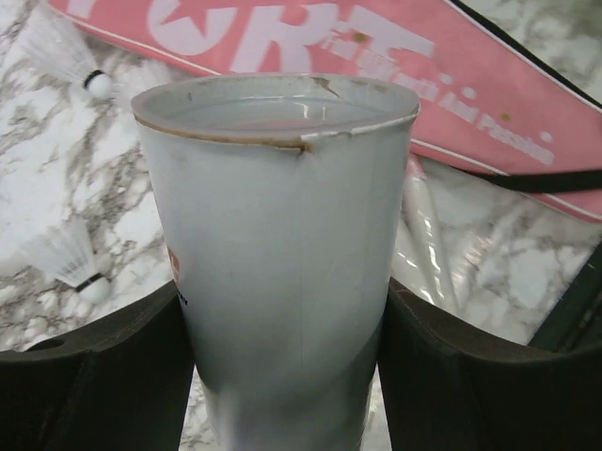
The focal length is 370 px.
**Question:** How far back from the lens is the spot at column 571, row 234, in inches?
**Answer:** It's about 13.4 inches away.

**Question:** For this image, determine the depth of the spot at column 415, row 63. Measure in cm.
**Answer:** About 33.2 centimeters.

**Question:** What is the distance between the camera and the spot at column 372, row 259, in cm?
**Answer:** About 9.1 centimeters from the camera.

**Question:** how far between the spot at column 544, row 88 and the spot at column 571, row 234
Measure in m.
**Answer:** I'd say 0.137 meters.

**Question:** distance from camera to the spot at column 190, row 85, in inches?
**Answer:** Maybe 4.1 inches.

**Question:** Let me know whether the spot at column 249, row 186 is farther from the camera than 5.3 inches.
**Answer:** No.

